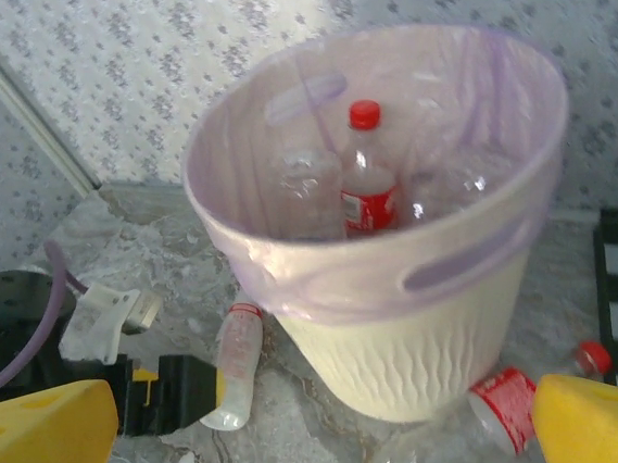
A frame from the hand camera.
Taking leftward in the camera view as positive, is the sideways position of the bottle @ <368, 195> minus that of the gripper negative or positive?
Negative.
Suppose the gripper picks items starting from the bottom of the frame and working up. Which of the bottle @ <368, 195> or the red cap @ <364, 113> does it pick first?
The bottle.
